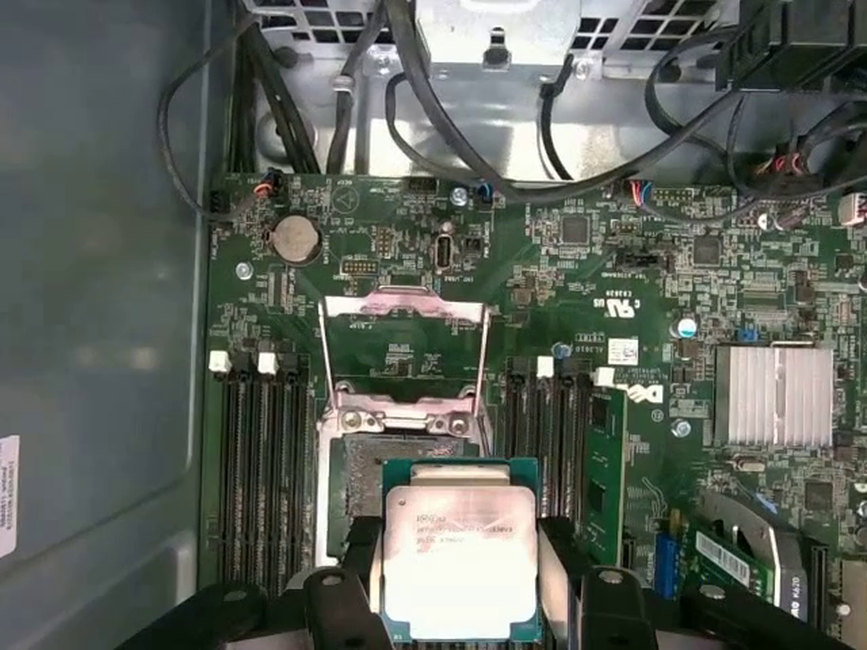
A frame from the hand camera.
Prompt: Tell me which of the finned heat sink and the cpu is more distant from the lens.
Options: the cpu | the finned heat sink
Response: the finned heat sink

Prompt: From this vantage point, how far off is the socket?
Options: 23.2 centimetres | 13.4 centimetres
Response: 23.2 centimetres

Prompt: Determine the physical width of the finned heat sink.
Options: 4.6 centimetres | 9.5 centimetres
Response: 4.6 centimetres

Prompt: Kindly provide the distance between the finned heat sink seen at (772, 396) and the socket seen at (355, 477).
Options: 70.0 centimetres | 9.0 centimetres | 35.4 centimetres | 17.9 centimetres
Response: 17.9 centimetres

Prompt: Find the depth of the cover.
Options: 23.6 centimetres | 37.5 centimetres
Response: 23.6 centimetres

